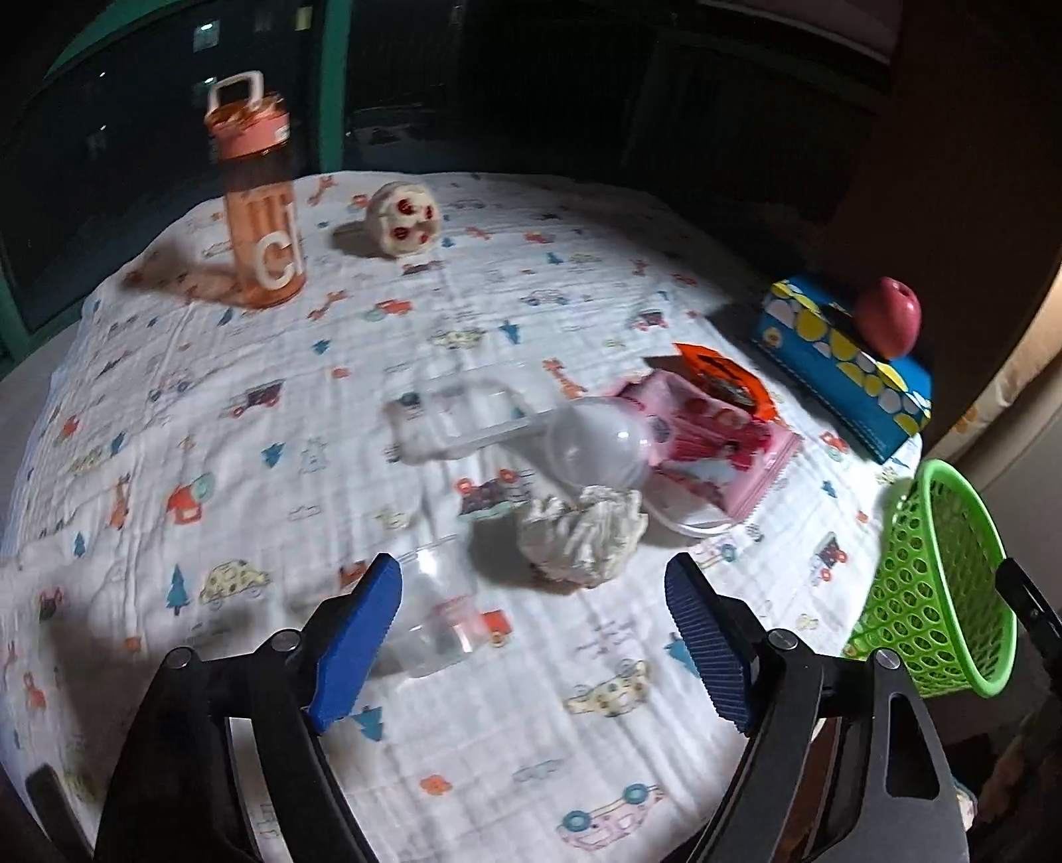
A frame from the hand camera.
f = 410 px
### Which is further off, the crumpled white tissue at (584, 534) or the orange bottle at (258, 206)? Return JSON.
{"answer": "orange bottle"}

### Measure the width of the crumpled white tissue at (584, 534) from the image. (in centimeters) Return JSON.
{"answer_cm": 6.4}

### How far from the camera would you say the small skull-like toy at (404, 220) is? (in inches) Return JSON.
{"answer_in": 14.3}

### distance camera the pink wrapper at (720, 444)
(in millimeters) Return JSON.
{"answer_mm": 227}

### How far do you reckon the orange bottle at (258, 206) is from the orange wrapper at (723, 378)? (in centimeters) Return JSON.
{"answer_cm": 43.5}

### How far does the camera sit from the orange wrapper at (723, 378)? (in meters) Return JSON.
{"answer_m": 0.315}

